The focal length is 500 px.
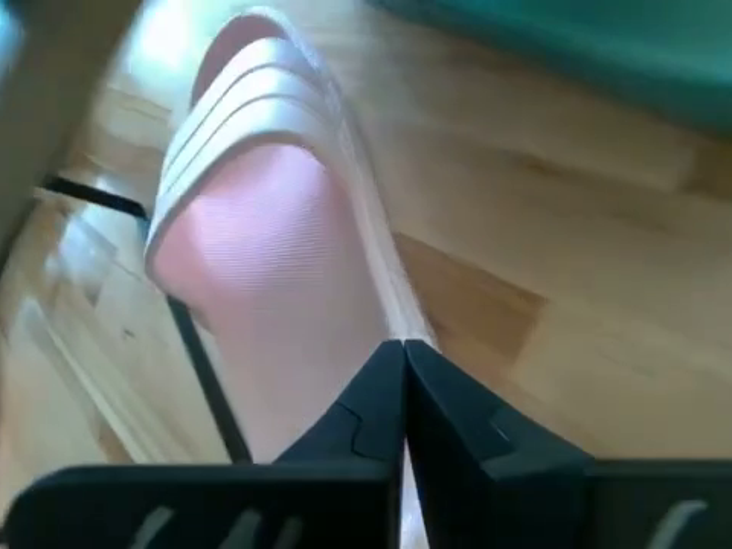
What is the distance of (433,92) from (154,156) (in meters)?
0.214

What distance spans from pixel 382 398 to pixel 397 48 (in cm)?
19.5

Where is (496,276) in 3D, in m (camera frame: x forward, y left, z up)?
(0.174, -0.046, -0.001)

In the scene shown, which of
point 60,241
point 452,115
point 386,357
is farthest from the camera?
point 60,241

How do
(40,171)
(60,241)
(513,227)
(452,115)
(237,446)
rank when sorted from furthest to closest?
(60,241) → (237,446) → (452,115) → (513,227) → (40,171)

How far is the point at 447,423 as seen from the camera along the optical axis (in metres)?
0.069

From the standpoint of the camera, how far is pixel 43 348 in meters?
0.372

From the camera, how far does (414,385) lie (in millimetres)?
86

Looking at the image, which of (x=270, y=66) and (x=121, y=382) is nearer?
(x=270, y=66)

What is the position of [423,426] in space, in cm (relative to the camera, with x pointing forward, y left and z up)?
(8.3, -1.0, -2.6)

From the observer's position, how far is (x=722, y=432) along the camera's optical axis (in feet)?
0.423

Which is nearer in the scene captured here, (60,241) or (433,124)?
(433,124)

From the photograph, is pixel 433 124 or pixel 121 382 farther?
pixel 121 382

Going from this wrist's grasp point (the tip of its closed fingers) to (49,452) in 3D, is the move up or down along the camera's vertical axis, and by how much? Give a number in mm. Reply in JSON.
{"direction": "down", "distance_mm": 103}

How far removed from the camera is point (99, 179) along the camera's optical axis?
377mm

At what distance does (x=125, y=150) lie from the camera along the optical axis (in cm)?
36.2

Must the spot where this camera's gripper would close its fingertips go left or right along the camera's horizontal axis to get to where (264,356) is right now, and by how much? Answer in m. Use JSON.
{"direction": "left", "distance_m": 0.055}

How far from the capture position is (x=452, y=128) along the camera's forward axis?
0.199 metres

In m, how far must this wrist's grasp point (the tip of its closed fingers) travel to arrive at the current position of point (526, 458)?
0.051

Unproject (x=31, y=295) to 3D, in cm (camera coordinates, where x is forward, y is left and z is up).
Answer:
(40.7, 28.0, -1.7)

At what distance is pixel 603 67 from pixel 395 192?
3.51 inches

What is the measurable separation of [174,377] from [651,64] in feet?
0.836

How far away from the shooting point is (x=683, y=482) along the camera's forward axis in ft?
0.114

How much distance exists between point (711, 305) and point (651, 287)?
0.050 ft

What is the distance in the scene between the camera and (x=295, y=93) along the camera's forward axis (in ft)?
0.619

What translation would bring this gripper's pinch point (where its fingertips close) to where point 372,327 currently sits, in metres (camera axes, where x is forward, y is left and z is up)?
(0.085, 0.007, -0.002)

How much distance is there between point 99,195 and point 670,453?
32.9 cm
